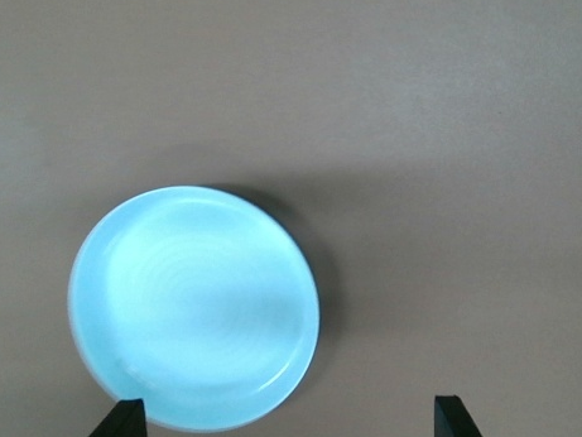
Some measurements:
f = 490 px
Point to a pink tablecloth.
not in the image
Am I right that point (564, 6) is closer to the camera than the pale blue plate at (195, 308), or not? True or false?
true
